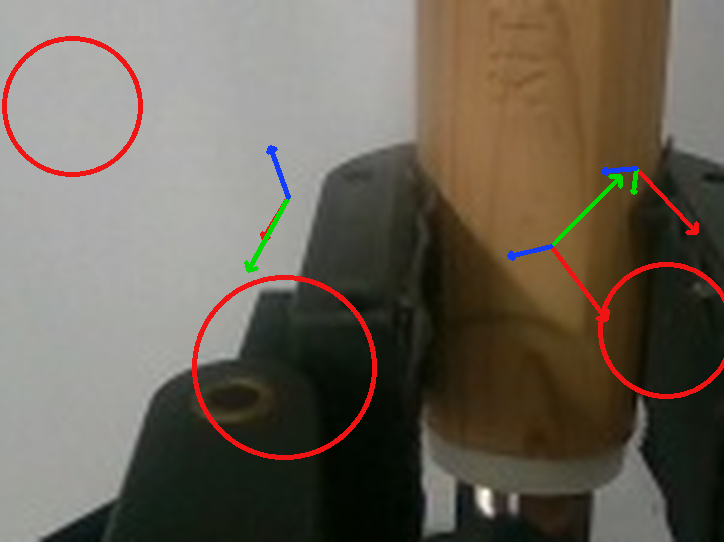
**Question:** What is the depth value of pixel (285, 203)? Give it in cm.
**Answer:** 18.7 centimetres.

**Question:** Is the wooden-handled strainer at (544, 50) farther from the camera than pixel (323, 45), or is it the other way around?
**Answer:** Pixel (323, 45).

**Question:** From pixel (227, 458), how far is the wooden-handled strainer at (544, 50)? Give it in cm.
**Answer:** 4.6 centimetres.

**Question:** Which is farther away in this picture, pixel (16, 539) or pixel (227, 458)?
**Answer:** Pixel (16, 539).

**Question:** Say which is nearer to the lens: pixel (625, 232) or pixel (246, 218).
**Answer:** Pixel (625, 232).

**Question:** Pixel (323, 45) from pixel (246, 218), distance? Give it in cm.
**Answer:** 3.6 centimetres.

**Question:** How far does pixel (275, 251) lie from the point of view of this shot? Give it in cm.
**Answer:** 18.4 centimetres.

